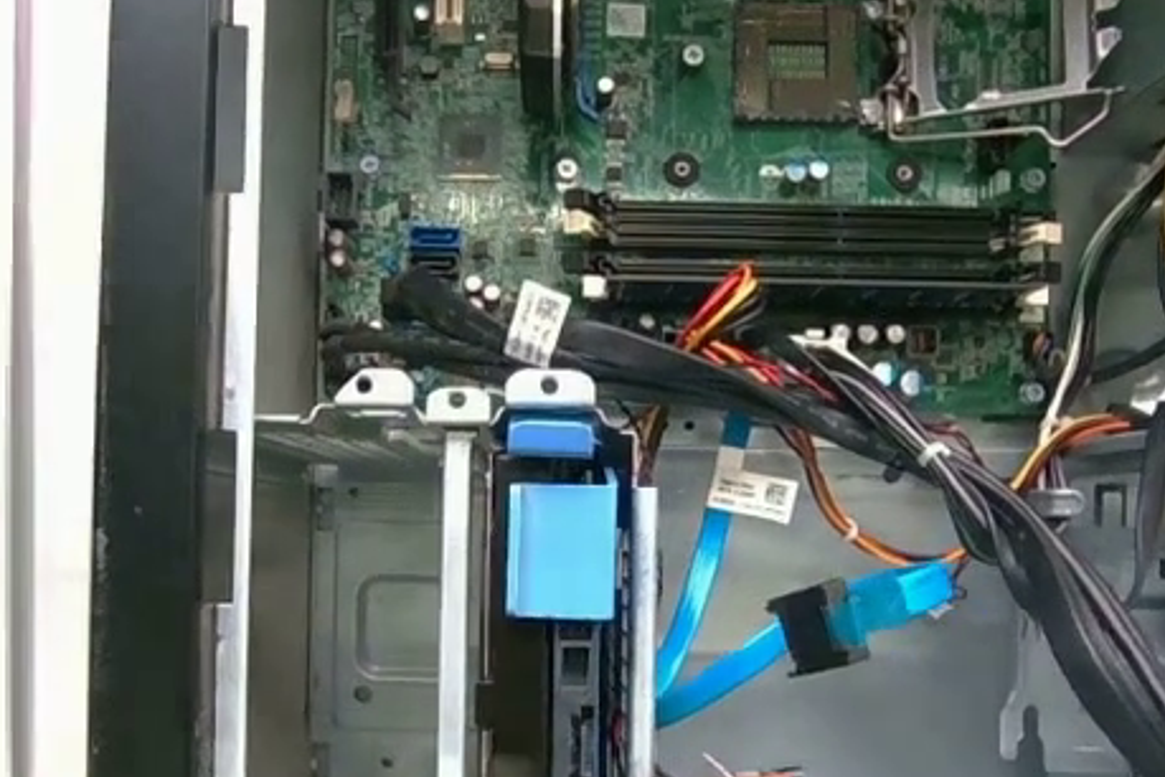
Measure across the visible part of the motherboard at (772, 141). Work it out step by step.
Actual span ≈ 24.2 cm
Opposite edges: (329, 131), (1050, 148)
Span in the image = √((1050 − 329)² + (148 − 131)²) = 721 px
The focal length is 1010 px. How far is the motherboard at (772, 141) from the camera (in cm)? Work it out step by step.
Distance from the camera = focal length × actual span ÷ span in the image = 1010 × 24.2 ÷ 721 = 33.9 cm
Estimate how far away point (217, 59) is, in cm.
18.5
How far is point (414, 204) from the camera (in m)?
0.338
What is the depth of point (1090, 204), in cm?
34.5
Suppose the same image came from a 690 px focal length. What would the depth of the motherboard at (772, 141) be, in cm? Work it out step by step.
Distance from the camera = focal length × actual span ÷ span in the image = 690 × 24.2 ÷ 721 = 23.2 cm
